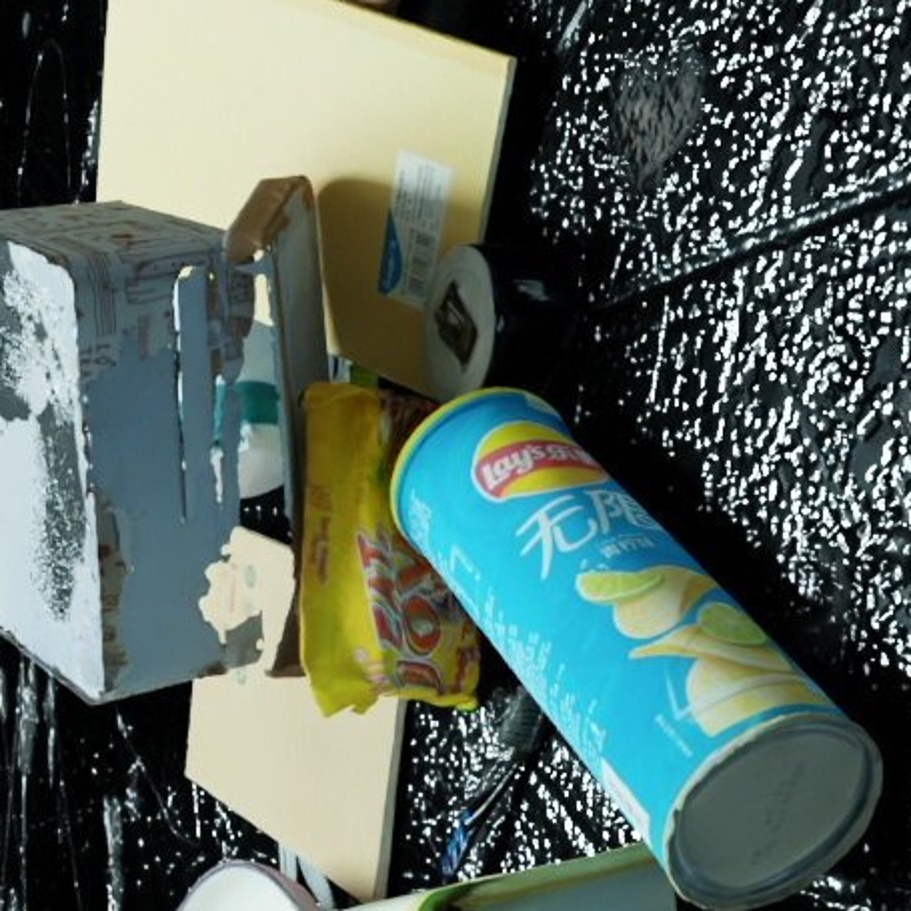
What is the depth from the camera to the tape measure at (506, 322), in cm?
70.5
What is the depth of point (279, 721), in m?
0.907
